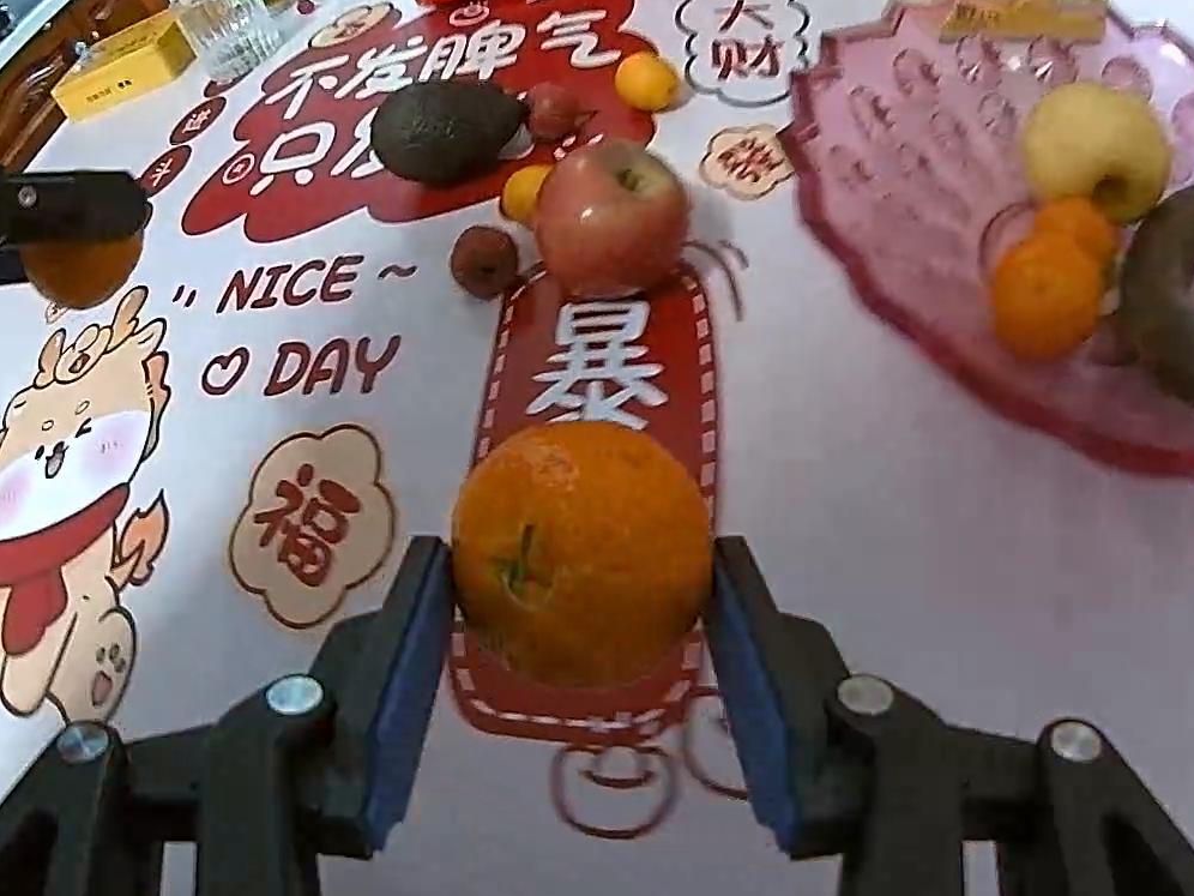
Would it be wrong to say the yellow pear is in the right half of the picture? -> no
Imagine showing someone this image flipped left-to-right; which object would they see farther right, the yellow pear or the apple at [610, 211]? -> the apple
